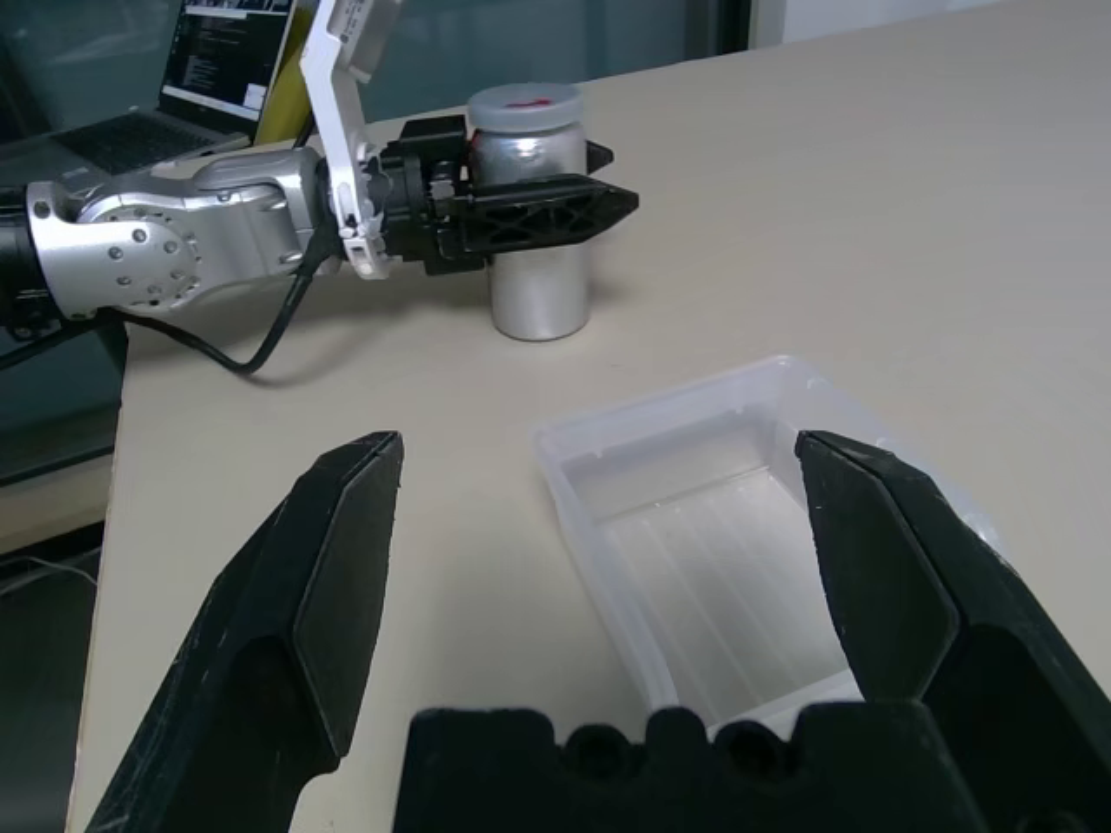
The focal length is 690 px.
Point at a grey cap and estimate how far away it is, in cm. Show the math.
Position in the image: (514, 108)
Edges: (469, 108), (582, 108)
Span in pixels = 582 − 469 = 113 px
Physical span ≈ 4.8 cm
Depth = focal length × physical span / span in pixels = 690 × 4.8 / 113 = 29.3 cm
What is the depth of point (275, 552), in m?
0.086
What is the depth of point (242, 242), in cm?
29.2
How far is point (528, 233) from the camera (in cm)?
29.3
